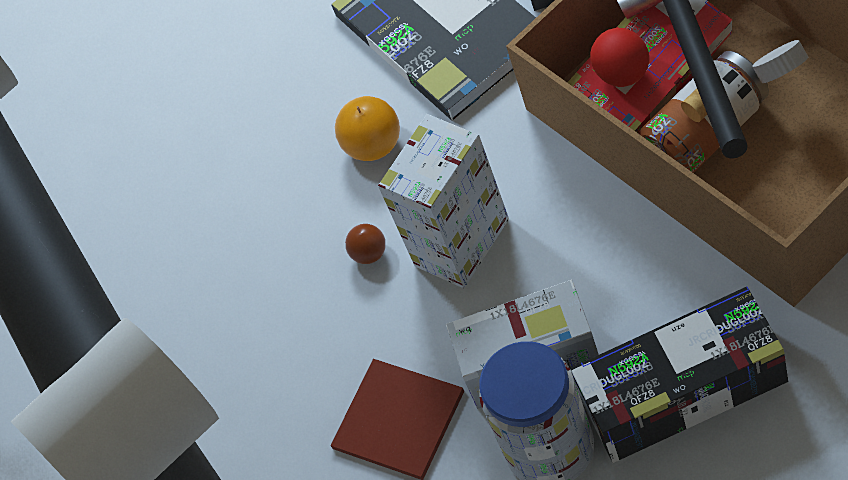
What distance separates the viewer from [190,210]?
7.119ft

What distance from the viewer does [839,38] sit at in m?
2.048

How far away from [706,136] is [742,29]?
0.595 feet

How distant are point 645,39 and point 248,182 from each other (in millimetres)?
463

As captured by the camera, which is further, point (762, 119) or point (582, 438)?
point (762, 119)

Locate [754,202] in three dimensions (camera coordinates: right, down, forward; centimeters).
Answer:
(33.9, -3.8, 201.6)

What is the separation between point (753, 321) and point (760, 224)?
0.093 m

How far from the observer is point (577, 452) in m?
1.870

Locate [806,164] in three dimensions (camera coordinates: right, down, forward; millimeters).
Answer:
(394, -78, 2025)

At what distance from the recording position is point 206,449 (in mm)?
2016

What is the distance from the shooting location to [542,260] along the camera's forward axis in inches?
80.32

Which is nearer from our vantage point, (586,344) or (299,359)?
(586,344)

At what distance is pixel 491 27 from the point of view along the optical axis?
2177mm

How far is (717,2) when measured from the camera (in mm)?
2151

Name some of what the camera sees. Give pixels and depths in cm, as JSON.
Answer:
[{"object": "tile", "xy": [397, 419], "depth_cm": 197.4}, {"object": "book", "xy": [440, 43], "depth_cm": 218.1}]

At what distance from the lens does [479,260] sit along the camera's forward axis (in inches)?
80.66

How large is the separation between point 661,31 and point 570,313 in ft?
1.141

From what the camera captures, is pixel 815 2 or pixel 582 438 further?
pixel 815 2
